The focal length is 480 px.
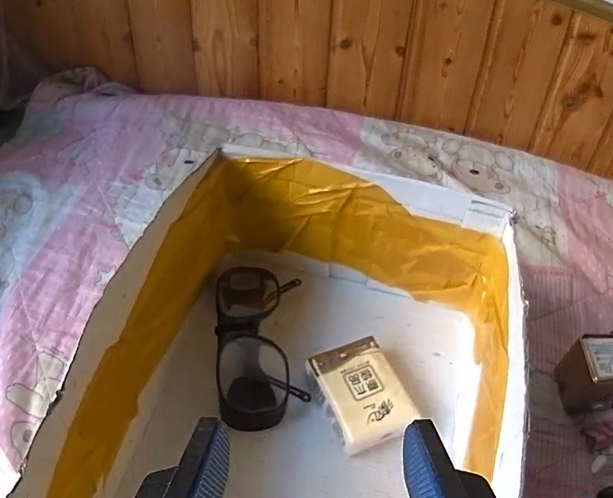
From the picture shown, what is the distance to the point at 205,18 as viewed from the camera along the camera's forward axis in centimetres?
55.7

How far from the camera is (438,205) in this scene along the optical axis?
333 mm

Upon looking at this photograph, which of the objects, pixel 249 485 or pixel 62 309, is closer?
pixel 249 485

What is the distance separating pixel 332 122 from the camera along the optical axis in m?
0.583

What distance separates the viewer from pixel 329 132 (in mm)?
566

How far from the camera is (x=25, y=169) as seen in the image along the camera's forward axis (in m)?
0.525

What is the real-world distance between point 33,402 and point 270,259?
23.3 centimetres

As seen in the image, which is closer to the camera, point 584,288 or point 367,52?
point 584,288

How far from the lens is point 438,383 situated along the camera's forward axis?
351 millimetres

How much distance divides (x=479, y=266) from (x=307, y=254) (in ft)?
0.462

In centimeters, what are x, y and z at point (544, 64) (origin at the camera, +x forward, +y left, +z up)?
(49.9, -27.8, 22.7)

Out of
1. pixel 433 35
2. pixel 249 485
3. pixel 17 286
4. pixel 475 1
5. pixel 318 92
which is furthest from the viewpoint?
pixel 318 92

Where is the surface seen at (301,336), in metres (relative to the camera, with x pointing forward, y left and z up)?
(0.376, 0.004, -0.068)

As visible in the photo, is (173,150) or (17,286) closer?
(17,286)

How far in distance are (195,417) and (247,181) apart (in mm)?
179

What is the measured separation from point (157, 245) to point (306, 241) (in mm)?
132

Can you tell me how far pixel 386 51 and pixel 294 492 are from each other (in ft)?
1.586

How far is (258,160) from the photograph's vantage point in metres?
0.349

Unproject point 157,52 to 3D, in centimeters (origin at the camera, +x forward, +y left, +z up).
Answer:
(60.3, 20.1, 27.3)

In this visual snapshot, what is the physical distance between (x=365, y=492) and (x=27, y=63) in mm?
733

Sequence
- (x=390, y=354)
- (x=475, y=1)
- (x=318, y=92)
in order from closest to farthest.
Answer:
(x=390, y=354)
(x=475, y=1)
(x=318, y=92)

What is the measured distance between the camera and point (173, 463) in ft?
0.979

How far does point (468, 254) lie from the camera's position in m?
0.353
